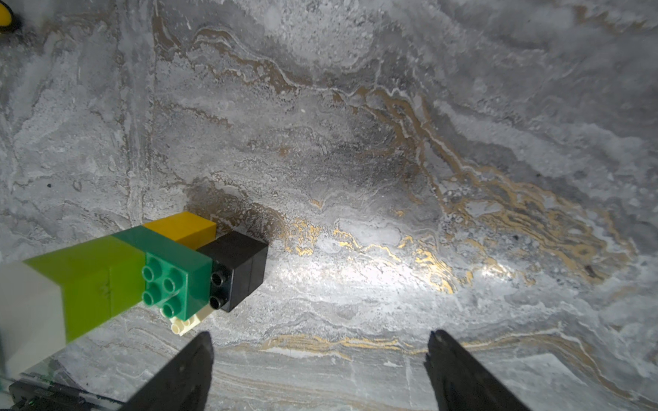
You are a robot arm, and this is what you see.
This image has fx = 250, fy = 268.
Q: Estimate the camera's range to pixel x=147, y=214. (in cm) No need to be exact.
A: 22 centimetres
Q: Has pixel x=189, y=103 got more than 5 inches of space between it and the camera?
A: yes
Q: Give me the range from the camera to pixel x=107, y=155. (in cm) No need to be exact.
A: 22 centimetres
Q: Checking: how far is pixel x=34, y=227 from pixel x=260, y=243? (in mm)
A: 316 millimetres
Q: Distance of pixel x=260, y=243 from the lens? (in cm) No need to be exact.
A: 18 centimetres
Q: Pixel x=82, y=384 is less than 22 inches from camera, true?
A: yes
